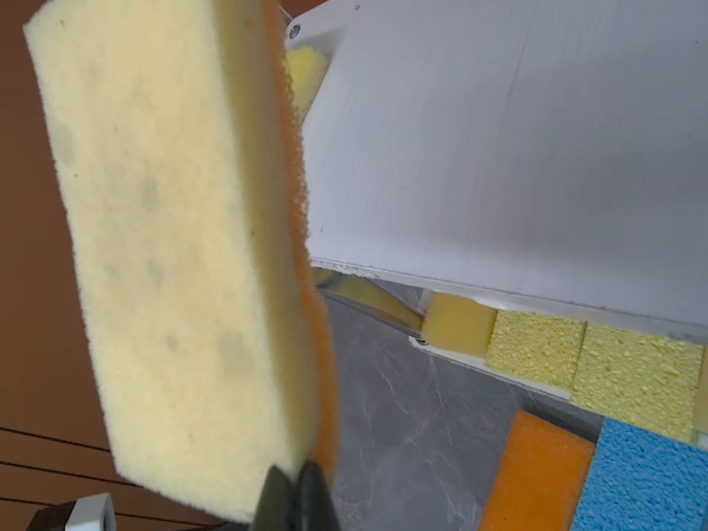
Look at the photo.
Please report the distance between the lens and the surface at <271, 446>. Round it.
4 inches
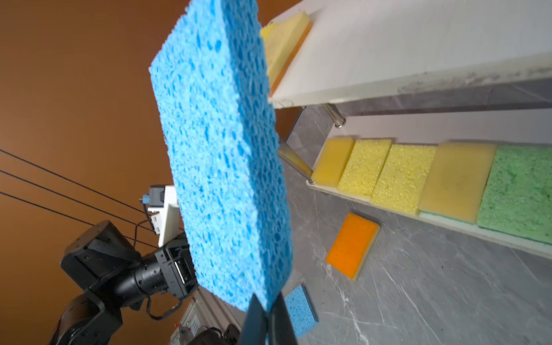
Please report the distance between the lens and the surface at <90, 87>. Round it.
20 inches
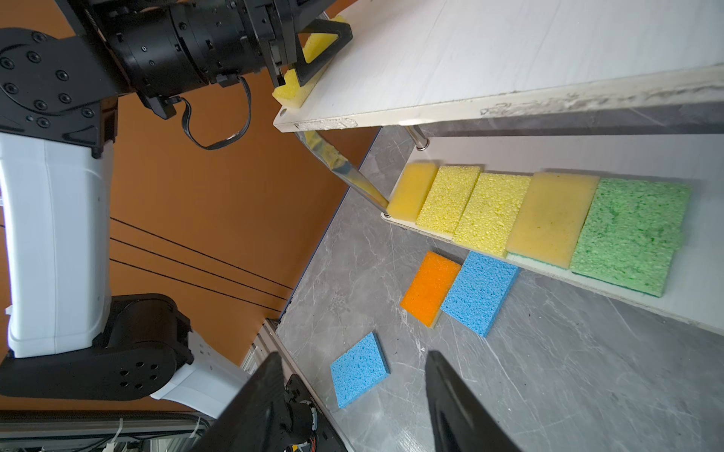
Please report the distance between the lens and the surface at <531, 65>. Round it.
5 inches
